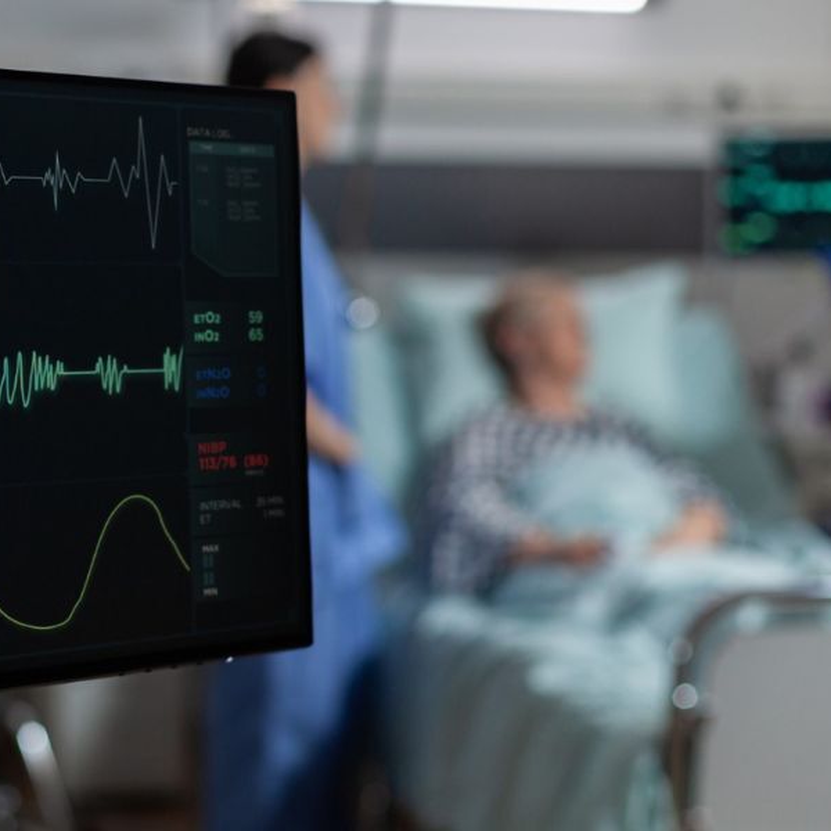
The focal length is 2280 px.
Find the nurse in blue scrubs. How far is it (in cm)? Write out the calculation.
Pixel: (349, 532)
Edges: (301, 826), (319, 57)
Apparent size = √((319 − 301)² + (826 − 57)²) = 769 px
True size ≈ 143.1 cm
Depth = focal length × true size / apparent size = 2280 × 143.1 / 769 = 424.3 cm
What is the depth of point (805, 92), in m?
5.49
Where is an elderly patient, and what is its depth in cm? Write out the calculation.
Pixel: (533, 439)
Edges: (531, 564), (556, 277)
Apparent size = √((556 − 531)² + (564 − 277)²) = 288 px
True size ≈ 61.0 cm
Depth = focal length × true size / apparent size = 2280 × 61.0 / 288 = 482.9 cm
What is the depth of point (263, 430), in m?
2.56
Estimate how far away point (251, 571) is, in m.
2.55
